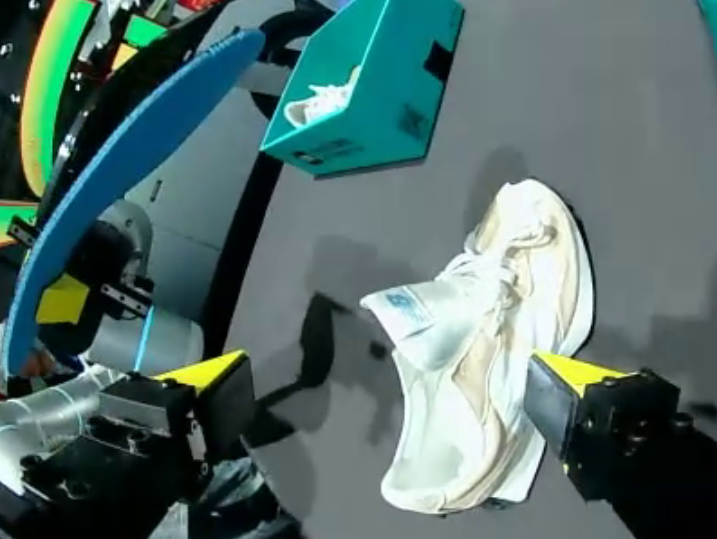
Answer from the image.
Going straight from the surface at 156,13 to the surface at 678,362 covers 735.1 cm.
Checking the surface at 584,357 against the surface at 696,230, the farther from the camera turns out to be the surface at 584,357.
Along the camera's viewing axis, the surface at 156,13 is 479.5 cm out.
